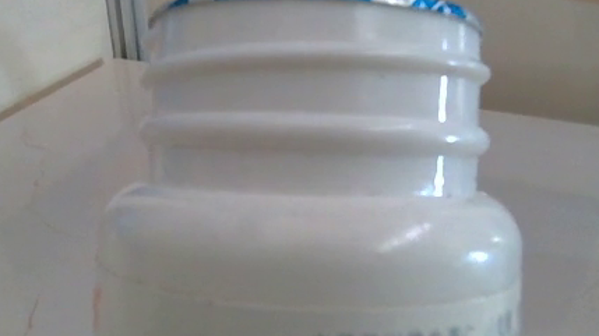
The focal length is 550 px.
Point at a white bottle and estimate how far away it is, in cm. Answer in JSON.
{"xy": [310, 293], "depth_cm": 4.5}
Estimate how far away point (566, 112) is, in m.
0.632
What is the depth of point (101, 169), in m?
0.483
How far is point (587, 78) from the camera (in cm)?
61.0
